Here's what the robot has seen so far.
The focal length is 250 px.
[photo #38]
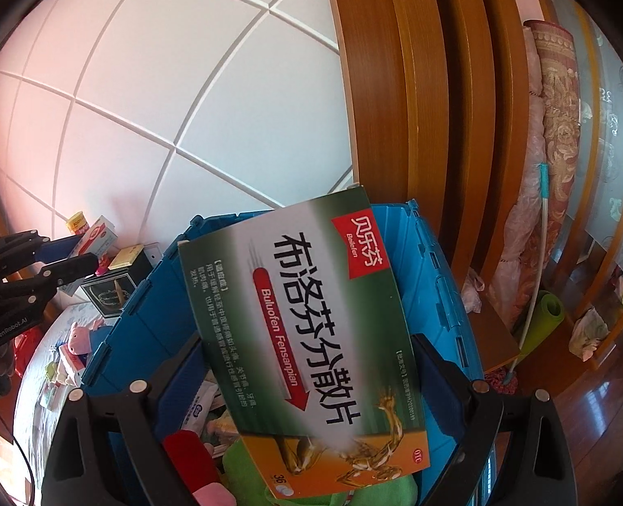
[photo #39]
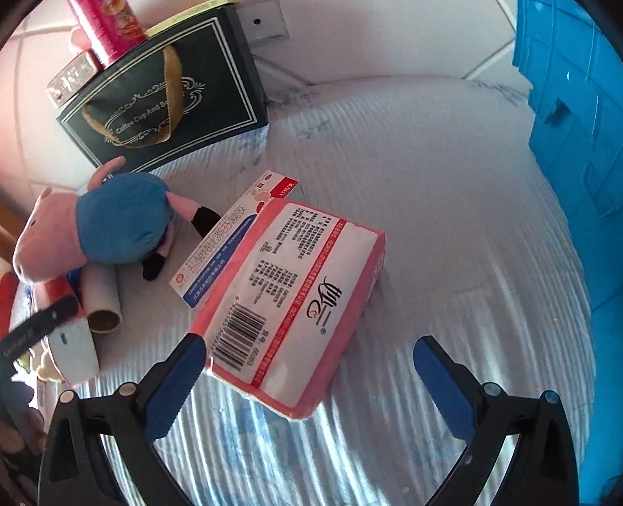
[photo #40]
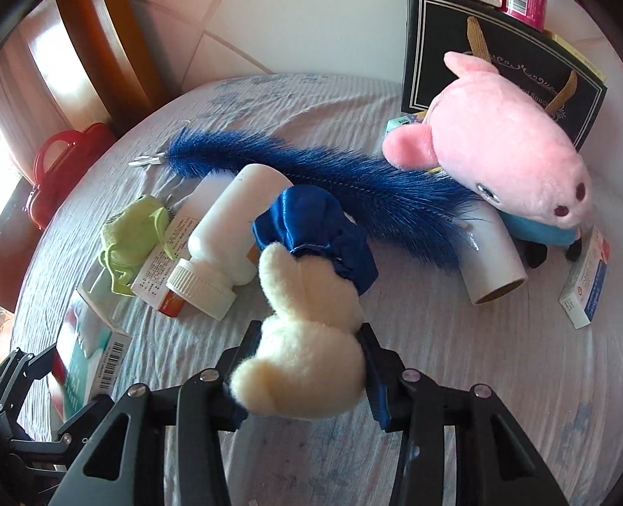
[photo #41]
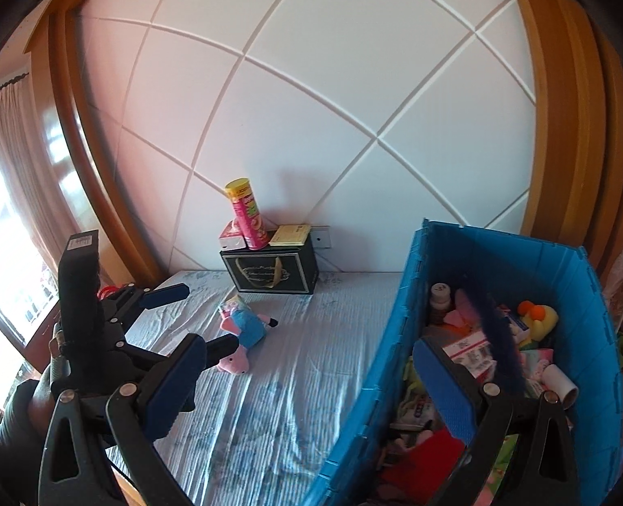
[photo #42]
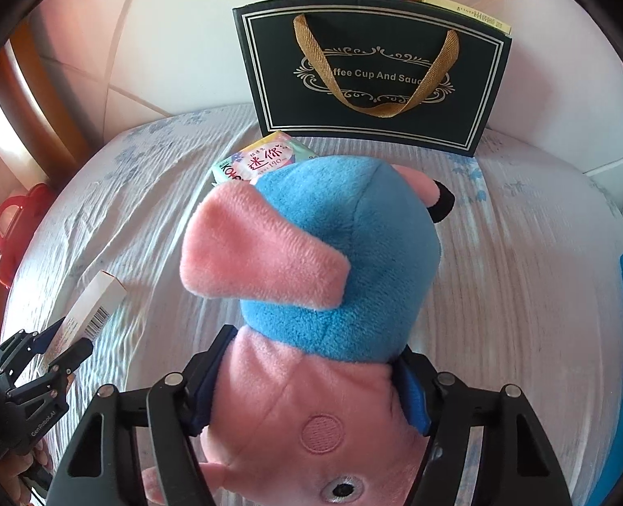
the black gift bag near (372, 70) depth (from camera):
198 mm
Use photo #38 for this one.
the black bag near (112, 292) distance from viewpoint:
612 mm
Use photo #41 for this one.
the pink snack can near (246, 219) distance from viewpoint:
675 mm
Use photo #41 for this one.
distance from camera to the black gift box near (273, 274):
773 mm
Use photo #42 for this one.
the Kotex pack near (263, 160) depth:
205 mm
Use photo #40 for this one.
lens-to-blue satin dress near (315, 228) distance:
104 mm
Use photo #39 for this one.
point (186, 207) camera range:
208 mm
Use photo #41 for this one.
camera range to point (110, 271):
1071 mm
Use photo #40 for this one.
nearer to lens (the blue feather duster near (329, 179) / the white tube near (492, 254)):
the white tube
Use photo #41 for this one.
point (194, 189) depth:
806 mm
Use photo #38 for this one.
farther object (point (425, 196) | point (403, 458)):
point (425, 196)
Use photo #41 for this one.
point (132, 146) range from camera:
738 mm
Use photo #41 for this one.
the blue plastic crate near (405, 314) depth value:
302 mm
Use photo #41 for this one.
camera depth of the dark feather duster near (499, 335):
329 mm
